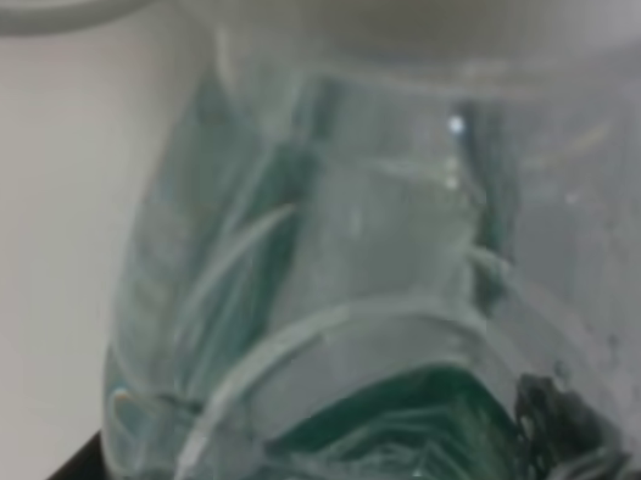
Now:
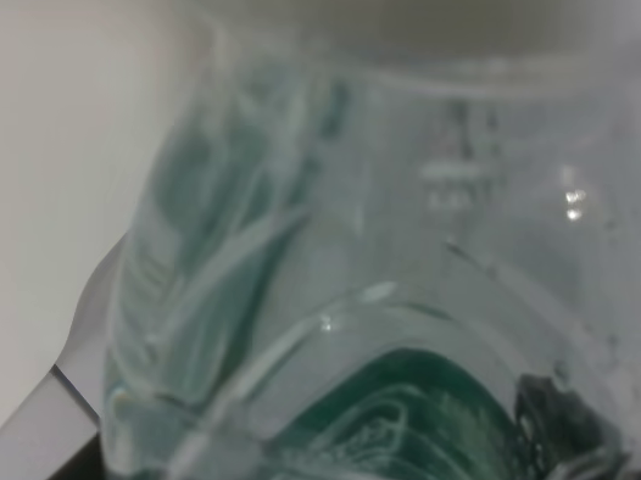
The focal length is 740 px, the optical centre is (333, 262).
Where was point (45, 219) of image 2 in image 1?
[83, 314]
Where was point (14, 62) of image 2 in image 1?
[40, 179]
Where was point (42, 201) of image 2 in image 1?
[78, 299]
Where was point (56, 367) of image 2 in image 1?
hidden
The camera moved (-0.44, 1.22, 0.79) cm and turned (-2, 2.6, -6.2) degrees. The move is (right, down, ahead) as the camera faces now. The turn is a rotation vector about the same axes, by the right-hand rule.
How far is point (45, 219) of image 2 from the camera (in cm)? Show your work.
Match in image 1: (83, 314)
Lens distortion: small
Corrected for the turn = (83, 314) rotated by (2, -2.6, 6.2) degrees = (43, 259)
Disparity in y = 259 − 219 = 40 px
Pixels from centre = 259 − 262 = -3 px
Depth = (focal length × move down − pixels from centre × move ahead) ÷ disparity = (740 × 1.22 − (-3) × 0.79) ÷ 40 = (902.8 − (-2.37)) ÷ 40 = 905.17 ÷ 40 = 22.6 cm
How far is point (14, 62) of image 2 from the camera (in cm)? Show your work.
Match in image 1: (40, 179)
Lens distortion: small
Corrected for the turn = (40, 179) rotated by (2, -2.6, 6.2) degrees = (11, 117)
Disparity in y = 117 − 62 = 55 px
Pixels from centre = 117 − 262 = -145 px
Depth = (focal length × move down − pixels from centre × move ahead) ÷ disparity = (740 × 1.22 − (-145) × 0.79) ÷ 55 = (902.8 − (-114.55)) ÷ 55 = 1017.35 ÷ 55 = 18.5 cm
